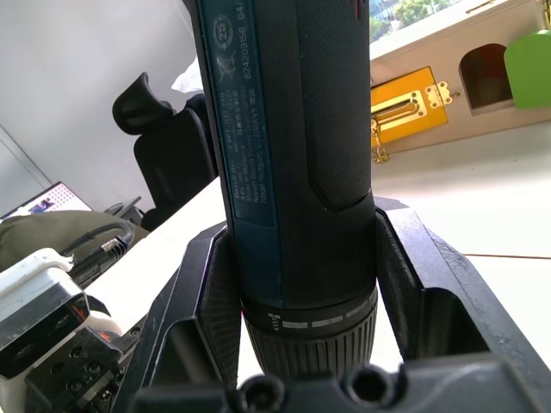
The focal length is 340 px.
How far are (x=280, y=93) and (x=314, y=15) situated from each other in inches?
0.58

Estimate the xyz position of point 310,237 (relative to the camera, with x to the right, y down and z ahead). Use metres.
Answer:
(0.007, 0.008, 0.072)

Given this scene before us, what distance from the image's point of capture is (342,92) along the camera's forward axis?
66 mm

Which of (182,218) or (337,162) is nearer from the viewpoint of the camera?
(337,162)

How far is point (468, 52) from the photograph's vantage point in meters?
0.331

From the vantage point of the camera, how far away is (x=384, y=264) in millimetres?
77

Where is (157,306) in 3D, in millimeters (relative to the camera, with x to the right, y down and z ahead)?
(-23, 20, 66)

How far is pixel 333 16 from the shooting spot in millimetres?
61

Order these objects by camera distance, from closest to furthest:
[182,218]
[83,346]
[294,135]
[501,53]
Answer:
[294,135] < [83,346] < [501,53] < [182,218]

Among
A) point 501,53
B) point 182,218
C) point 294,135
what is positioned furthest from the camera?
point 182,218

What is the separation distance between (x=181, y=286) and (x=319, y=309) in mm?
32

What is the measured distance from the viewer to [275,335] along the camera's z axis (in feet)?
0.277

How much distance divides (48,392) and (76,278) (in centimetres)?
5.3

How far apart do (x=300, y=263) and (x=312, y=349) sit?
0.083 feet

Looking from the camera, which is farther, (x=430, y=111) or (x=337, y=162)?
(x=430, y=111)

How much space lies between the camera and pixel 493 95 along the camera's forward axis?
344mm

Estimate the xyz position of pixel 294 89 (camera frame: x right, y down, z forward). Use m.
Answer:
(0.004, -0.021, 0.063)

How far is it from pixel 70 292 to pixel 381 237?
0.448 ft

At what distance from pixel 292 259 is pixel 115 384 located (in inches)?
5.95

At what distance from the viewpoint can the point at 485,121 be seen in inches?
14.35

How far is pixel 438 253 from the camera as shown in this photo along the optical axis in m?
0.065

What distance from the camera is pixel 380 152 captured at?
0.424 metres

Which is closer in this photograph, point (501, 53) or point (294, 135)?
point (294, 135)
